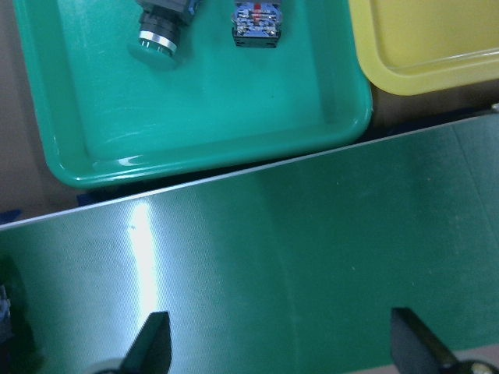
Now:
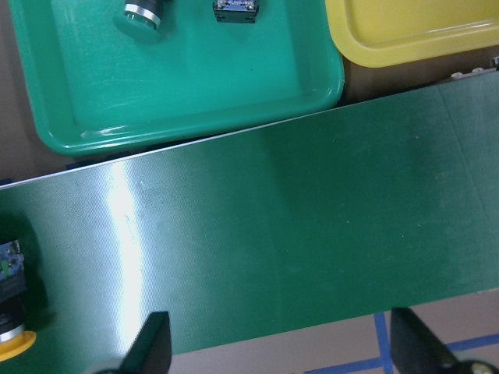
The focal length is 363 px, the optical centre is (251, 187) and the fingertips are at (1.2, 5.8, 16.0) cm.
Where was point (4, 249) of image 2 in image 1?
out of view
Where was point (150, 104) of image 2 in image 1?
[165, 132]
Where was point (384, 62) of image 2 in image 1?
[415, 90]
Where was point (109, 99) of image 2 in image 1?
[122, 128]
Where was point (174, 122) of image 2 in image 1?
[189, 153]
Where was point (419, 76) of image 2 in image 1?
[452, 103]
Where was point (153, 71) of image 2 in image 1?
[168, 98]
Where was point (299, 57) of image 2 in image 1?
[322, 83]
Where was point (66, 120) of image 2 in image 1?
[78, 150]
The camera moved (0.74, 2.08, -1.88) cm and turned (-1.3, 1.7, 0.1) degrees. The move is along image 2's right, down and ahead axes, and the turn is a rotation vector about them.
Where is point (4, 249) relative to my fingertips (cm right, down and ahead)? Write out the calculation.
Same point in image 1: out of view, so can't triangulate
Depth by eye ≈ 24.5 cm
Right of the camera ≈ -16.8 cm
Down from the camera ≈ 4.3 cm
Offset = (right, down, depth) - fingertips = (-16.8, 4.3, 24.5) - (1.2, 5.8, 16.0) = (-18.0, -1.5, 8.5) cm
Is that point where the fingertips would close? no
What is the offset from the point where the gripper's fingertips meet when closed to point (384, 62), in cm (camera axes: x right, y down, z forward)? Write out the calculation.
Same point in image 1: (415, 90)
Lens distortion: small
Corrected for the turn = (415, 90) rotated by (1.3, -1.7, -0.1) degrees = (403, 82)
Parallax in y = 82 - 62 = 20 px
Pixels from centre = 82 - 187 = -105 px
Depth = (focal length * move down - pixels from centre * move ahead) / parallax = (363 * 2.08 - (-105) * (-1.88)) / 20 = (755.04 - 197.4) / 20 = 557.64 / 20 = 27.9 cm
Right of the camera = (x - centre x) * depth / focal length = (384 - 251) * 27.9 / 363 = 10.2 cm
Down from the camera = (y - centre y) * depth / focal length = (62 - 187) * 27.9 / 363 = -9.6 cm
Offset = (right, down, depth) - fingertips = (10.2, -9.6, 27.9) - (1.2, 5.8, 16.0) = (9.0, -15.4, 11.9) cm
Is that point where the fingertips would close? no
